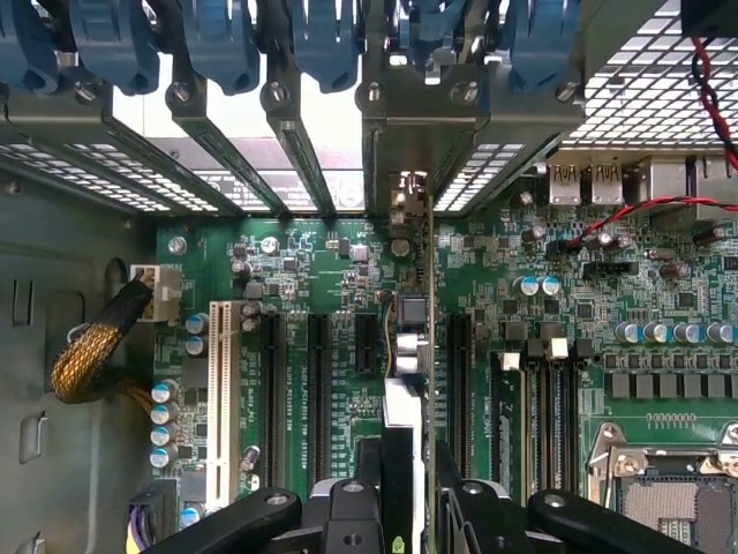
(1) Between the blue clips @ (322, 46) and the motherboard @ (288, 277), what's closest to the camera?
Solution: blue clips
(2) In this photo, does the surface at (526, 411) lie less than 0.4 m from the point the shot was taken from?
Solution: yep
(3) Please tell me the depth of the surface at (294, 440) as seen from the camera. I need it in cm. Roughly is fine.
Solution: 20
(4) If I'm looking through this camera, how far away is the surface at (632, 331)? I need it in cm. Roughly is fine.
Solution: 19
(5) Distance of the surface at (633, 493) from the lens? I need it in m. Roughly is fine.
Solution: 0.20
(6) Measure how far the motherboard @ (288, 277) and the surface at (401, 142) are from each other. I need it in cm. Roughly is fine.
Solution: 11
